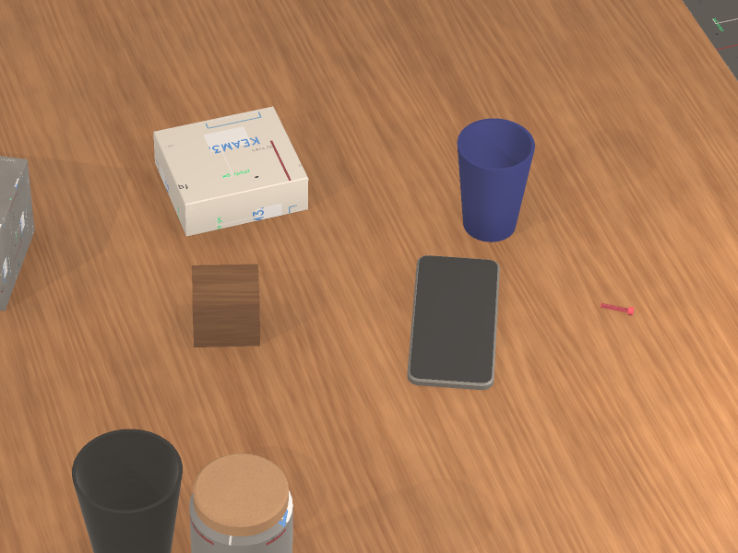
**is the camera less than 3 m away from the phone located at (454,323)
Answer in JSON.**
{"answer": true}

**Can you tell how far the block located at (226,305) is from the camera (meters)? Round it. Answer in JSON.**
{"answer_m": 2.1}

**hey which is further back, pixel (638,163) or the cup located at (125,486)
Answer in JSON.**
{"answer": "pixel (638,163)"}

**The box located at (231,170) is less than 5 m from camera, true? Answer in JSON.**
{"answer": true}

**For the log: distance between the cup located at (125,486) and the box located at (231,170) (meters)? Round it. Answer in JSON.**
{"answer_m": 0.4}

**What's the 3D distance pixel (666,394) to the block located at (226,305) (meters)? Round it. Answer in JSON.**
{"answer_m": 0.4}

